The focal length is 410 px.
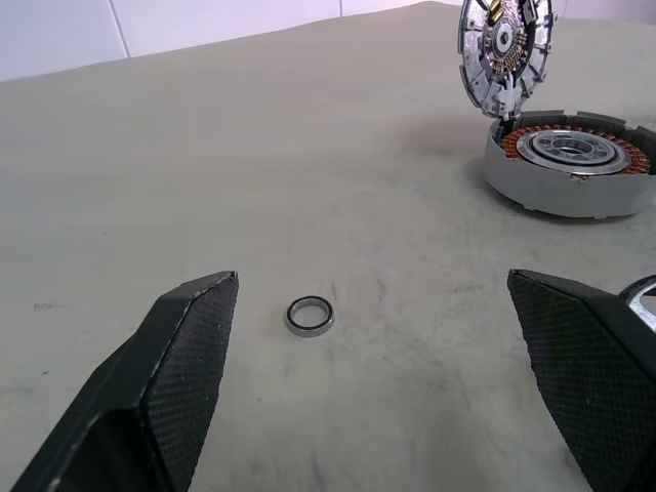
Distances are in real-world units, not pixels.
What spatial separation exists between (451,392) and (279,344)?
6.5 centimetres

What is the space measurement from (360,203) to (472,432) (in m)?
0.139

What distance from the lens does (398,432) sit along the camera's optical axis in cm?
12.6

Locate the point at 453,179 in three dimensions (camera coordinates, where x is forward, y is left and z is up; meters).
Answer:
(0.249, -0.076, 0.043)

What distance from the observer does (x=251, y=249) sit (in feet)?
0.669

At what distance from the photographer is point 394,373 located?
144 mm

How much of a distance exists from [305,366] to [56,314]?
0.370 feet

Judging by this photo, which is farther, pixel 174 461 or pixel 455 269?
pixel 455 269

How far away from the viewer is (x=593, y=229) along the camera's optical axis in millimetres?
204

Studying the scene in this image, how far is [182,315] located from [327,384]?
3.30 inches

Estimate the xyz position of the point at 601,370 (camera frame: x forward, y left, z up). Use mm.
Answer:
(67, -45, -20)

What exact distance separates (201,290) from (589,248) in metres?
0.188

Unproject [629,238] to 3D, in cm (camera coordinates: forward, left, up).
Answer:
(19.7, -14.7, 0.5)

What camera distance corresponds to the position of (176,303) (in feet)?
0.241

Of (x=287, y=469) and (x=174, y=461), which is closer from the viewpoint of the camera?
(x=174, y=461)

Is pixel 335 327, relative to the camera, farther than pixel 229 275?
Yes

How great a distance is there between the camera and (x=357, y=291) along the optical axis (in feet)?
0.584

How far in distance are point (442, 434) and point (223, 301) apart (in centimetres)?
8.2

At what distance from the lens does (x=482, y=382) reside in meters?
0.138

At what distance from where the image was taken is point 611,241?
196 mm

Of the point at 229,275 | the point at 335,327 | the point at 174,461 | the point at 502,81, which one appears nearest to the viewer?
the point at 174,461

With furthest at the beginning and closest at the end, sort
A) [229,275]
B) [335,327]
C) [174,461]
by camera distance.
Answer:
[335,327]
[229,275]
[174,461]

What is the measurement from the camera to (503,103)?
240mm
